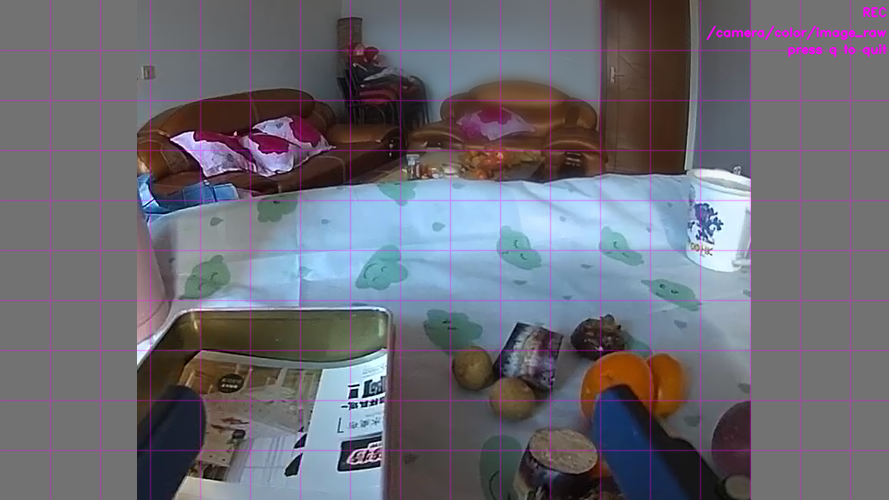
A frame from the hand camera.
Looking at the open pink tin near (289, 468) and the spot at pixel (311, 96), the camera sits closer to the open pink tin near (289, 468).
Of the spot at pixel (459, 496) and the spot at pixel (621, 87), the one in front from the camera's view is the spot at pixel (459, 496).
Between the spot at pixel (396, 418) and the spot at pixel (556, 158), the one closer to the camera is the spot at pixel (396, 418).
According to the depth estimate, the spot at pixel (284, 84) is 12.1 feet from the camera.
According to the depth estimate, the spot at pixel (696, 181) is 1.5 feet from the camera.
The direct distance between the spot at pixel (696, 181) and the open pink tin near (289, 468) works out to 1.5 feet.
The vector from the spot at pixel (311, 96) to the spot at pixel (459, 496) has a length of 12.9 feet.
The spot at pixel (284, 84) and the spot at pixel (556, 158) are 7.6 feet apart.
